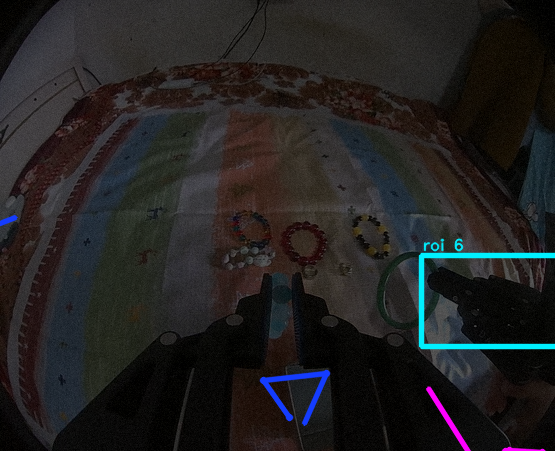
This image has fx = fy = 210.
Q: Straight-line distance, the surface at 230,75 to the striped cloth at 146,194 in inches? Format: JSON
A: {"value_in": 26.8}
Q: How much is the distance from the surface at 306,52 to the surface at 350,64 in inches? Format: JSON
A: {"value_in": 8.9}
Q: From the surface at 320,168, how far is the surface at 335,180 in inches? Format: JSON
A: {"value_in": 1.9}
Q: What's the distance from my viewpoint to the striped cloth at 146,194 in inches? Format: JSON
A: {"value_in": 12.6}
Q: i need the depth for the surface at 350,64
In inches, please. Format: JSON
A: {"value_in": 30.0}
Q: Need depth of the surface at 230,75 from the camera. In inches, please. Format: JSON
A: {"value_in": 27.3}
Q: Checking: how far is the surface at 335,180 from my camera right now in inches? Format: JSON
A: {"value_in": 16.2}
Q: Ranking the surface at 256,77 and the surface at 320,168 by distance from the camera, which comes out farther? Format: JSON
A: {"value": "surface at 256,77"}
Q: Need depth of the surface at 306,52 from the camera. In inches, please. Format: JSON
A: {"value_in": 28.2}
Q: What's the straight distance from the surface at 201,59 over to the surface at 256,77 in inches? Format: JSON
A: {"value_in": 11.2}
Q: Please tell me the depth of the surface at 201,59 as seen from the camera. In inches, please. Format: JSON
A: {"value_in": 26.6}
